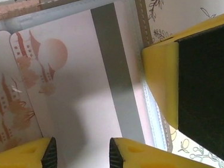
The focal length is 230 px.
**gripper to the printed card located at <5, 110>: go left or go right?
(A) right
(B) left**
(B) left

